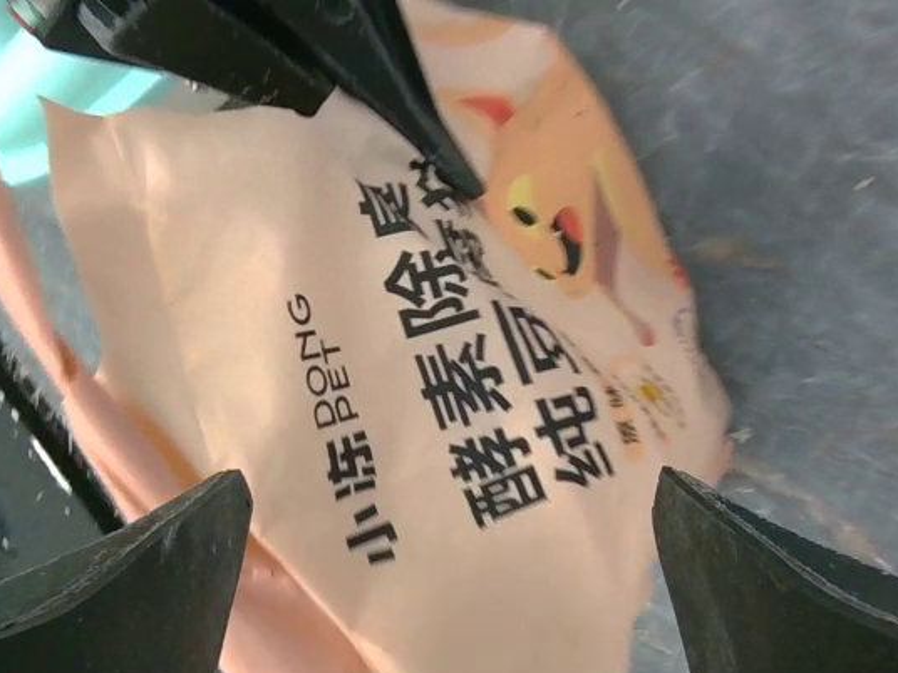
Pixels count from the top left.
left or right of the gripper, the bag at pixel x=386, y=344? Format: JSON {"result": "left"}
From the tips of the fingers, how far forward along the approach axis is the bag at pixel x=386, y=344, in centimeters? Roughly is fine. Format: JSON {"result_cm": 5}
